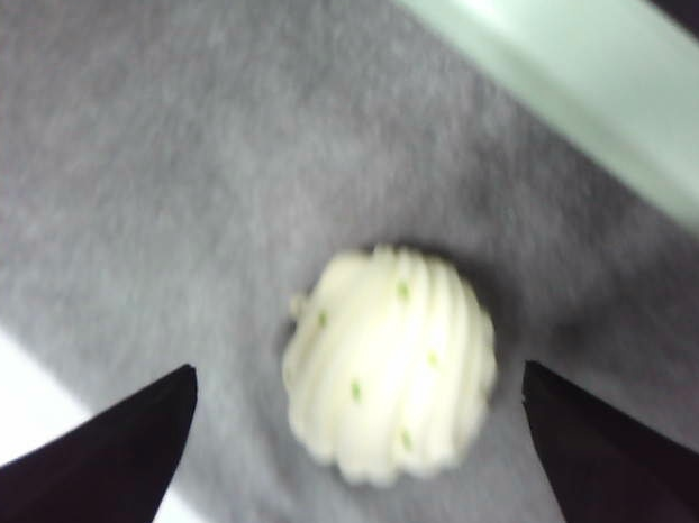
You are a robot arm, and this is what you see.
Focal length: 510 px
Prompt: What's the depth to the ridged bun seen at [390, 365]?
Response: 4.5 in

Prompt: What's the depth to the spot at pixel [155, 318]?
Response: 6.1 in

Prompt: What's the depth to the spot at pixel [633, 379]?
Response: 5.2 in

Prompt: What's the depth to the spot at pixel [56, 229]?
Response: 6.2 in

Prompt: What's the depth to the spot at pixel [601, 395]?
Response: 5.3 in

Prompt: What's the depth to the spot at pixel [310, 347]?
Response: 4.8 in

